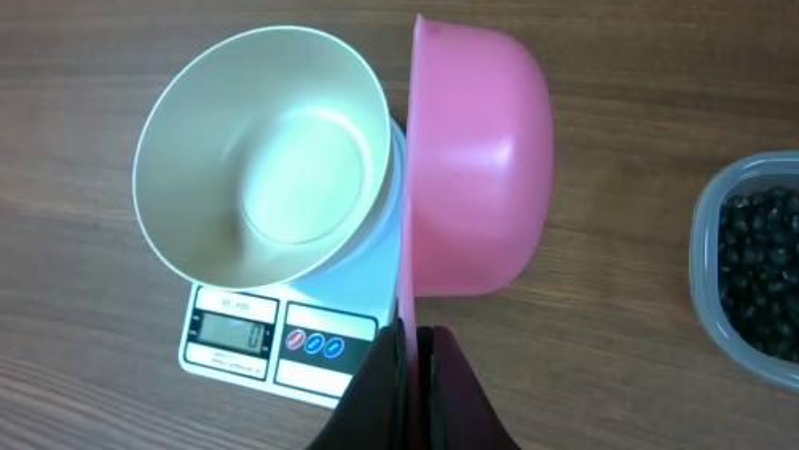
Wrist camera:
the scale at (278, 339) lateral position vs fingertips ... left: 9.5 cm
the display horizontal offset from tool tip ... left: 12.8 cm
